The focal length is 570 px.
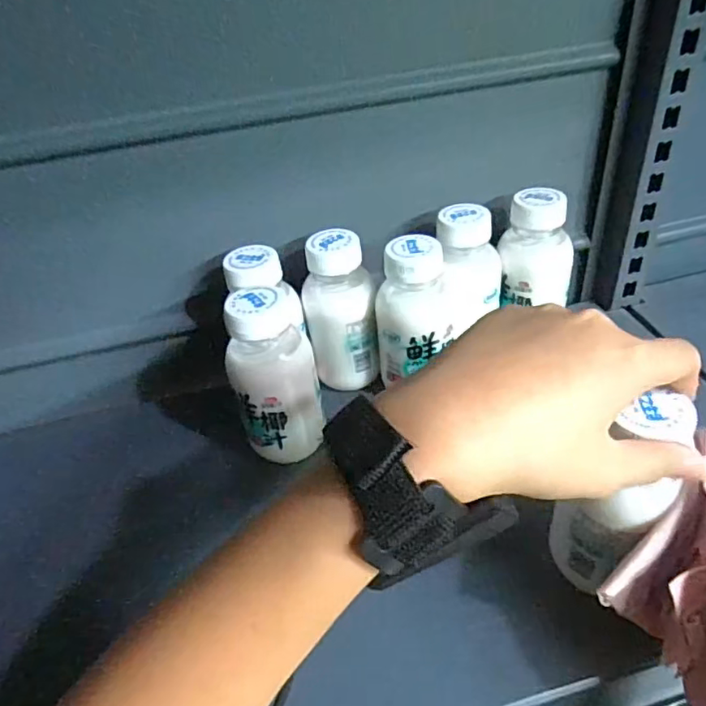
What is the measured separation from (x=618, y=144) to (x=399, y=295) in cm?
21.7

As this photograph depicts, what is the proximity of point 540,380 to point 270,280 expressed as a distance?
9.70 inches

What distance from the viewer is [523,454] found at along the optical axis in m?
0.195

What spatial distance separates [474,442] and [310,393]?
0.209 metres

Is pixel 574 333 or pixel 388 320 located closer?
pixel 574 333

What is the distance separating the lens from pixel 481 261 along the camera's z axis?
0.441 metres

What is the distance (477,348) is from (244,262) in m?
0.232

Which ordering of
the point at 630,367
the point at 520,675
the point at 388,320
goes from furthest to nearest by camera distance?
the point at 388,320, the point at 520,675, the point at 630,367

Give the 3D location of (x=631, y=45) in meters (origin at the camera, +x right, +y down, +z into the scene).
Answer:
(0.199, -0.220, 0.407)

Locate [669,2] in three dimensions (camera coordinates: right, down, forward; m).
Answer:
(0.210, -0.234, 0.379)

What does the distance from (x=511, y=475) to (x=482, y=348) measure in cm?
4.9

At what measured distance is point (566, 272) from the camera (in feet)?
1.490

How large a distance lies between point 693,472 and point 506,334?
0.324 feet

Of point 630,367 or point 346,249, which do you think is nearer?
point 630,367

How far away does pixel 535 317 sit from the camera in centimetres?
22.9

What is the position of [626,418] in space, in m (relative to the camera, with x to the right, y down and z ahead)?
(0.122, 0.029, 0.253)

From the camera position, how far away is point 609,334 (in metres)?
0.218

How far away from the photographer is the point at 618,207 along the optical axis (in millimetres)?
473

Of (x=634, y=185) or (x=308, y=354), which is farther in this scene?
(x=634, y=185)

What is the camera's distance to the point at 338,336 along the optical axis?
0.430 meters

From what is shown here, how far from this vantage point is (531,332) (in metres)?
0.220

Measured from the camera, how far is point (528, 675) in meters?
0.303

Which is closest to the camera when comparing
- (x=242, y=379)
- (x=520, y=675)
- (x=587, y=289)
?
(x=520, y=675)
